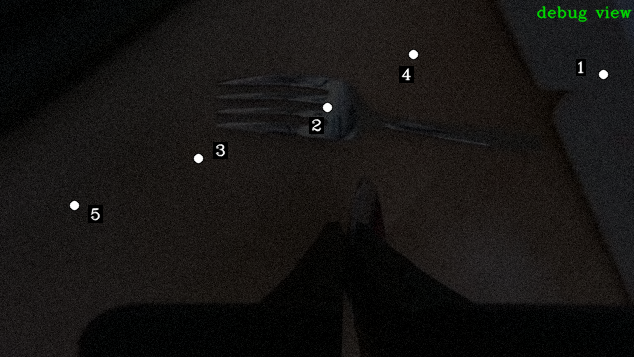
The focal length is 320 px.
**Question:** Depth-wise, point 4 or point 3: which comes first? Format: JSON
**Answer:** {"estimate": "point 3"}

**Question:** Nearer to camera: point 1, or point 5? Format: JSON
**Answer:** {"estimate": "point 5"}

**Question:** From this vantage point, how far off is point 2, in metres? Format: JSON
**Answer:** {"estimate_m": 0.117}

